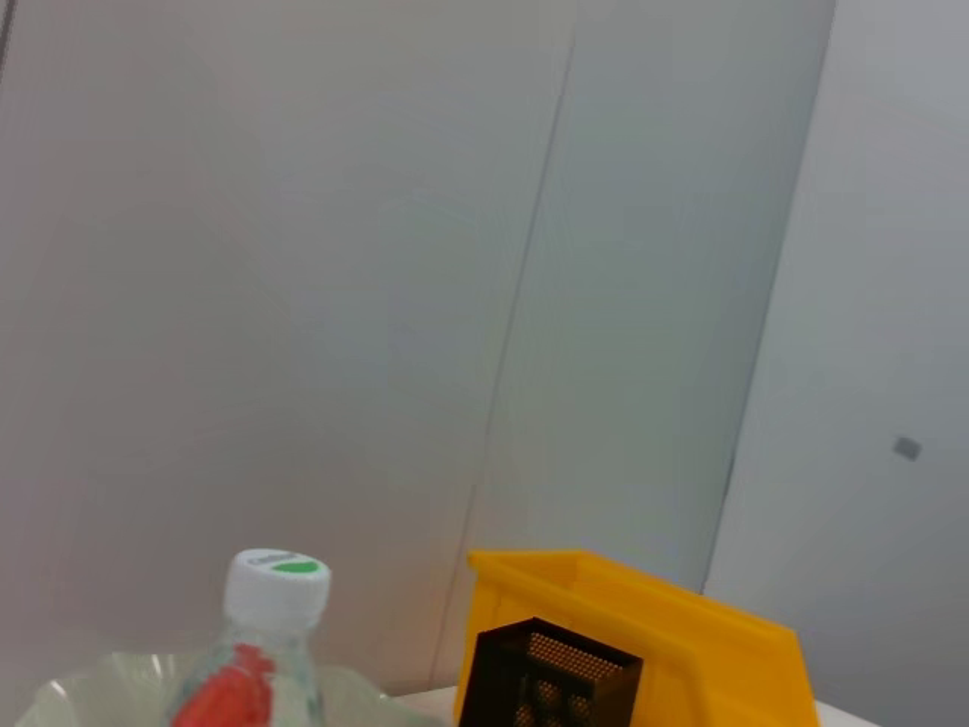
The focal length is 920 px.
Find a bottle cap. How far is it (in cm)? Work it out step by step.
Position in the image: (277, 589)
Endpoints: (228, 582), (326, 599)
Apparent size = sqrt((326 - 228)**2 + (599 - 582)**2) = 99 px
Actual size ~ 3.1 cm
Distance = focal length * actual size / apparent size = 920 * 3.1 / 99 = 28.8 cm
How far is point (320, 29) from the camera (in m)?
0.537
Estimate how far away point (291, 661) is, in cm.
28.8
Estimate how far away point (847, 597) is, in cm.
105.9
